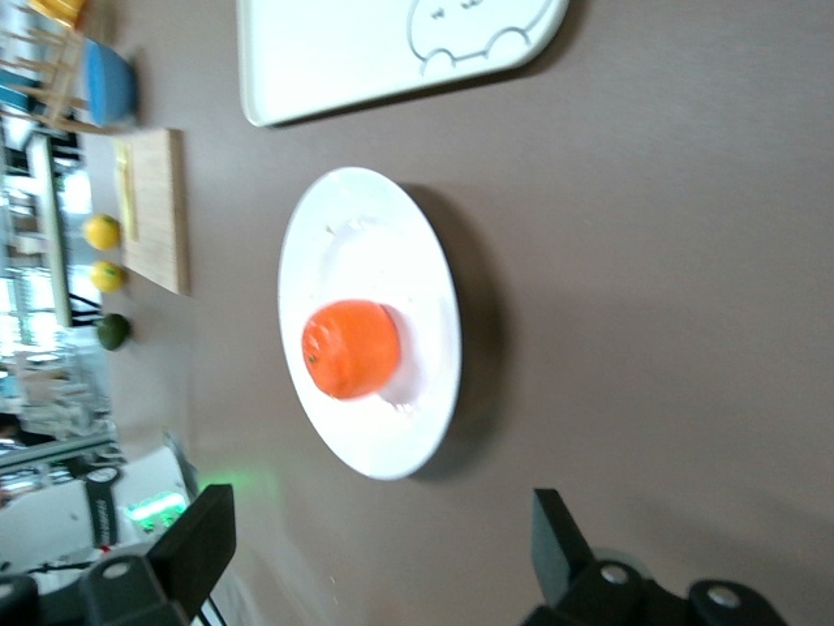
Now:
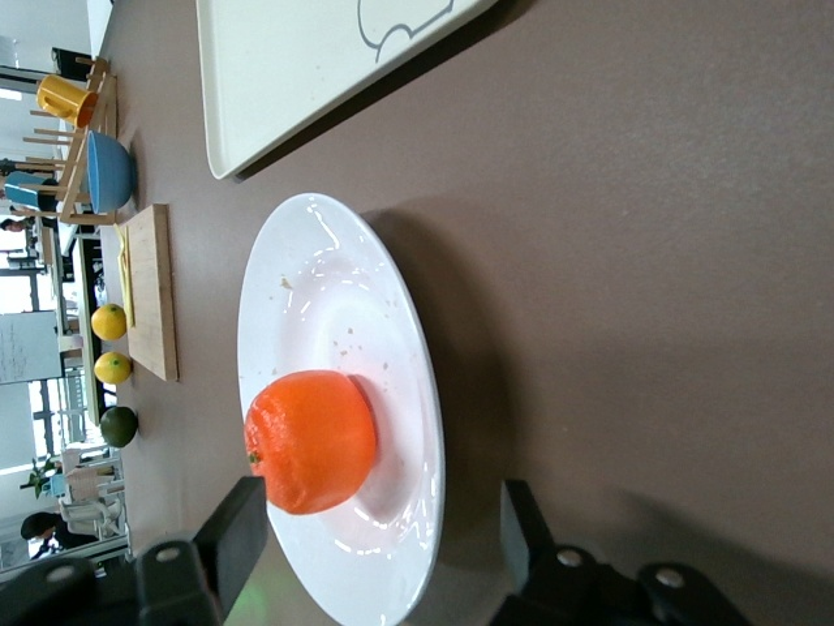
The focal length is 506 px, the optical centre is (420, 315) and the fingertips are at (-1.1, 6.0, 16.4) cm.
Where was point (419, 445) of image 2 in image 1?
[436, 359]
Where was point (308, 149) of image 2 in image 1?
[349, 121]
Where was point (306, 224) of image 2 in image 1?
[354, 190]
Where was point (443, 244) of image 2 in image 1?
[463, 218]
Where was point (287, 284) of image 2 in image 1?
[330, 230]
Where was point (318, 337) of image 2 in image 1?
[353, 273]
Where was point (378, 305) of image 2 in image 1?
[409, 256]
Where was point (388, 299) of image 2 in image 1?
[421, 254]
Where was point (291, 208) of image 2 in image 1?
[343, 176]
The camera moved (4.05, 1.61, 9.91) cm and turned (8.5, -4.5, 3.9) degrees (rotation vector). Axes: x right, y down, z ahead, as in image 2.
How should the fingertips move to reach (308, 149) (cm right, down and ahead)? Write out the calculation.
In image 1: (349, 121)
Lens distortion: small
Without the rotation = (349, 121) rotated by (-8.5, 4.5, -3.9) degrees = (382, 208)
Disparity in x = 382 - 308 = 74 px
Pixels from centre = 382 - 420 = -38 px
Depth = (focal length × move right - pixels from centre × move ahead) / disparity = (506 × 4.05 - (-38) × 9.91) / 74 = (2049.3 - (-376.58)) / 74 = 2425.88 / 74 = 32.8 cm
Right of the camera = (x - centre x) × depth / focal length = (308 - 420) × 32.8 / 506 = -7.3 cm
Down from the camera = (y - centre y) × depth / focal length = (149 - 315) × 32.8 / 506 = -10.8 cm
From the fingertips = (right, down, depth) - fingertips = (-7.3, -10.8, 32.8) - (-1.1, 6.0, 16.4) = (-6.2, -16.8, 16.4) cm
Between the fingers? no
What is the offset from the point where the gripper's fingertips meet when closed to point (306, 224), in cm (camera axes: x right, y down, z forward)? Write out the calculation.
In image 1: (354, 190)
Lens distortion: small
Without the rotation = (354, 190) rotated by (-8.5, 4.5, -3.9) degrees = (390, 271)
Disparity in x = 390 - 306 = 84 px
Pixels from centre = 390 - 420 = -30 px
Depth = (focal length × move right - pixels from centre × move ahead) / disparity = (506 × 4.05 - (-30) × 9.91) / 84 = (2049.3 - (-297.3)) / 84 = 2346.6 / 84 = 27.9 cm
Right of the camera = (x - centre x) × depth / focal length = (306 - 420) × 27.9 / 506 = -6.3 cm
Down from the camera = (y - centre y) × depth / focal length = (224 - 315) × 27.9 / 506 = -5.0 cm
From the fingertips = (right, down, depth) - fingertips = (-6.3, -5.0, 27.9) - (-1.1, 6.0, 16.4) = (-5.2, -11.0, 11.5) cm
Between the fingers? no
